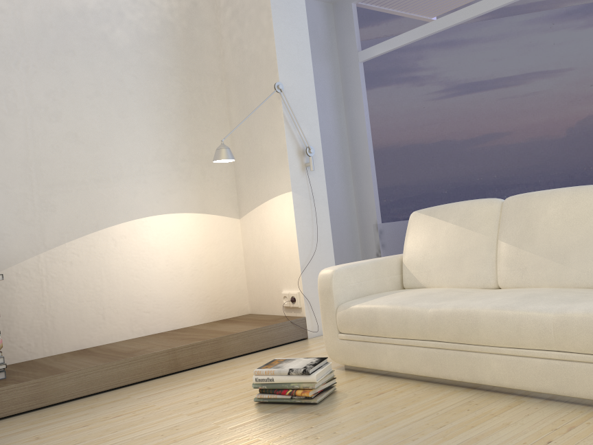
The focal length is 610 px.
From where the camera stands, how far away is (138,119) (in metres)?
4.52

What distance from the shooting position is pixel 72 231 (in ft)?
13.6

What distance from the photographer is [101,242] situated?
427 cm

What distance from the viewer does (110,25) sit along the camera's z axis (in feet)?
14.6

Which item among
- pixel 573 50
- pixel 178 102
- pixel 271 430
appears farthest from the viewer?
pixel 573 50

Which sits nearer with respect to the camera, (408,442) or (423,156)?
(408,442)

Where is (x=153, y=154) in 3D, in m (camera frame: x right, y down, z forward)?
(-1.08, -0.51, 4.57)

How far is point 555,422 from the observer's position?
2214 mm

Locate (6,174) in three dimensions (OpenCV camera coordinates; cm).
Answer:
(-186, -31, 390)

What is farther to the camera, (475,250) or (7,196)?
(7,196)

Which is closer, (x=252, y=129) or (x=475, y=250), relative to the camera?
(x=475, y=250)

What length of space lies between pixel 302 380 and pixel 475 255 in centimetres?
121

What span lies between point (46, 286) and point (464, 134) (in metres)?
8.07

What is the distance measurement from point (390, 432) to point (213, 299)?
8.87 ft

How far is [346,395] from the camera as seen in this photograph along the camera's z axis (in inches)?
113

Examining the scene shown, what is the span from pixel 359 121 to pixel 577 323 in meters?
5.34

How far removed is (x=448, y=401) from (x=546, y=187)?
8.47 metres

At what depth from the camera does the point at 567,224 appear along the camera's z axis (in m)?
2.95

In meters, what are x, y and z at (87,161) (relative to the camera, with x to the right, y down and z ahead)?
(-1.46, -0.43, 4.25)

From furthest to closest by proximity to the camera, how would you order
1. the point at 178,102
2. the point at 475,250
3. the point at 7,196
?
the point at 178,102 → the point at 7,196 → the point at 475,250

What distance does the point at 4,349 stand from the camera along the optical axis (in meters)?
3.81

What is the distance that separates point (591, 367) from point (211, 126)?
3.44 m

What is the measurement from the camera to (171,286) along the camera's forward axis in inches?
180
